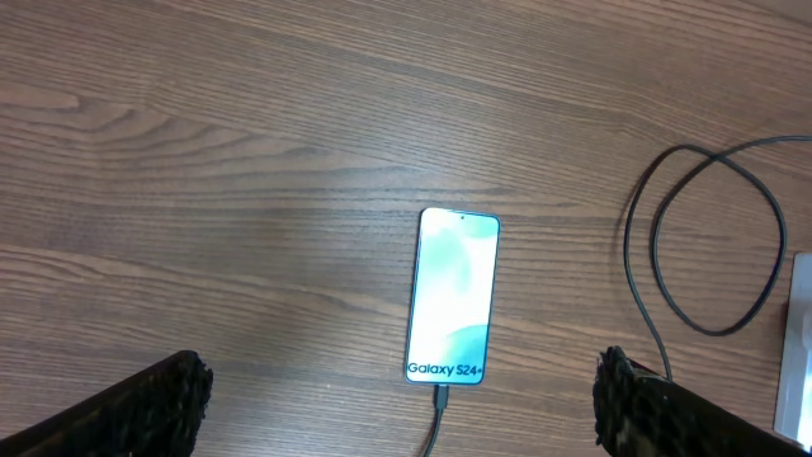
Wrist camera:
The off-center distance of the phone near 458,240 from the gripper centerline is 4.7 centimeters to the right.
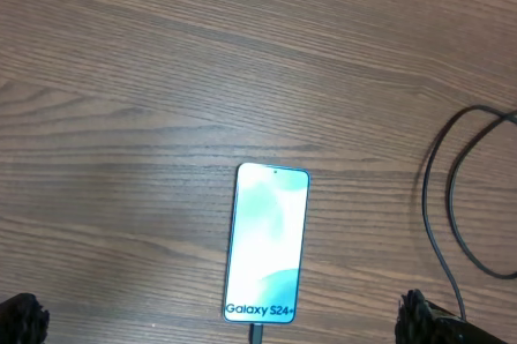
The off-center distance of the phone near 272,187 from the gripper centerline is 4.7 centimeters to the right.
